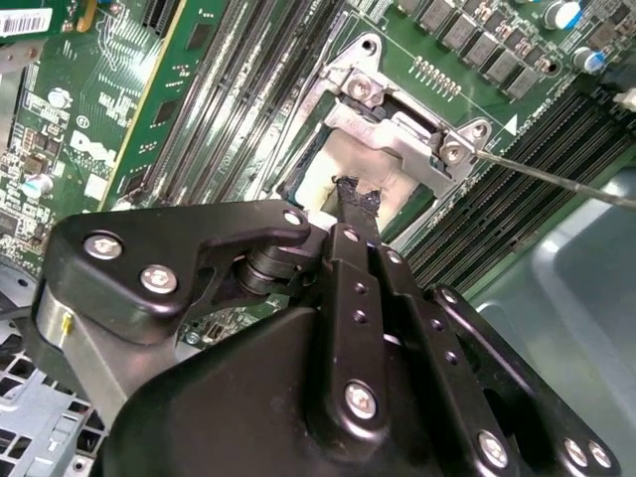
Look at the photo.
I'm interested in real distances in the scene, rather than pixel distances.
Straight-line distance, the spot at (284, 43) to the spot at (330, 64): 0.018 metres.
Looking through the camera, the spot at (284, 43) is about 0.142 metres away.
Ranking the spot at (56, 22) and the spot at (363, 383) by depth, the farther comes out as the spot at (56, 22).
The z-distance from the camera to the spot at (437, 348) is 0.085 metres.
The spot at (565, 460) and the spot at (363, 383) are 0.045 metres apart.
Depth comparison of the spot at (330, 64) and the spot at (565, 460): the farther is the spot at (330, 64).
The camera sees the spot at (250, 79) at a depth of 0.149 metres.
A straight line from the spot at (56, 22) to the spot at (250, 79) would be 0.063 metres long.
